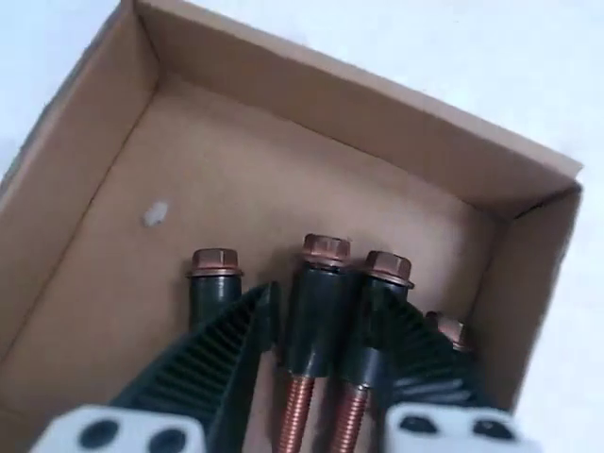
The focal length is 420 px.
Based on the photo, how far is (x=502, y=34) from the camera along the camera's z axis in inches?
6.87

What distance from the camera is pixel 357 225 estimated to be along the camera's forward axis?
15.7 centimetres

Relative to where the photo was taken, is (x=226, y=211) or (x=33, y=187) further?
(x=226, y=211)

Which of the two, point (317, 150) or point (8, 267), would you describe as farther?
point (317, 150)

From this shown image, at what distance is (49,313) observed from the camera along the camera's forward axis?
15.2cm

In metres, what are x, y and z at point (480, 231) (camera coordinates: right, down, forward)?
(0.062, 0.002, 0.157)

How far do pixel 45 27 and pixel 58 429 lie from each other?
17.0cm

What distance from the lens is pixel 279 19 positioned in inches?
6.95

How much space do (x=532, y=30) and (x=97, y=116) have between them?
0.557 feet

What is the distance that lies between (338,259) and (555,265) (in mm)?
61

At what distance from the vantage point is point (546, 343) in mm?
150

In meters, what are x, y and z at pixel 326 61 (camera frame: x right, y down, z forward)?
(0.004, -0.048, 0.123)

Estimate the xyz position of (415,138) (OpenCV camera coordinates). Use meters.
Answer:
(0.033, -0.028, 0.135)

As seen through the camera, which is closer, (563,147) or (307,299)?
(307,299)

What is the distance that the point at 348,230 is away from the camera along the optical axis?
0.515 feet

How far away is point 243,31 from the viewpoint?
12.5cm

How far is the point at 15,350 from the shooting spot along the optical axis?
0.149m

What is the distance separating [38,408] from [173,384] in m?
0.095

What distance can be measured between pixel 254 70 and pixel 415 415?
0.367 ft

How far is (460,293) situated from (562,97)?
91 mm

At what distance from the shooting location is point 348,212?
158 mm
